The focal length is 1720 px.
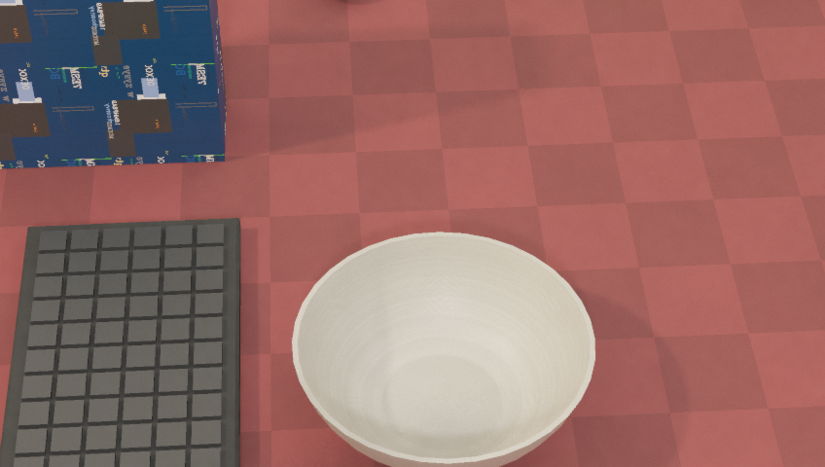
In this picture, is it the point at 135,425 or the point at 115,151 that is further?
the point at 115,151

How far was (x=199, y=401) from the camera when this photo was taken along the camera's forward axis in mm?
956

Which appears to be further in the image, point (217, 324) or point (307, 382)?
point (217, 324)

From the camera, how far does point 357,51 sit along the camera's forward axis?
1.195 metres

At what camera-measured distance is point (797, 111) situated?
1.154m

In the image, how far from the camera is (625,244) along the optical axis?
3.499ft

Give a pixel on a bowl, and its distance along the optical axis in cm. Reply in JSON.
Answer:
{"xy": [444, 350], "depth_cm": 99.9}

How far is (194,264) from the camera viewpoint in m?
1.033

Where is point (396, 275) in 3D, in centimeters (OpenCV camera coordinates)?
(-0.9, 2.5, 99.7)

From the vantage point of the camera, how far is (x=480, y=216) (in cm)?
108.3

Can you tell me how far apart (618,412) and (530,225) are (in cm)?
15.4

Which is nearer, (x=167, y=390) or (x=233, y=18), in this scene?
(x=167, y=390)

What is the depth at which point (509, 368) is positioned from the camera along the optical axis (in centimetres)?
98.8

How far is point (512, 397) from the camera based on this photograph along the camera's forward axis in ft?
3.198

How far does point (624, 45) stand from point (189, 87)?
319 millimetres

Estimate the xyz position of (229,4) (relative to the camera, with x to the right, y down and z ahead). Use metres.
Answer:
(-0.131, -0.164, 1.230)

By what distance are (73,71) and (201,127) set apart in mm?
90

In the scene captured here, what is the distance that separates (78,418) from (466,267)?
0.776 feet
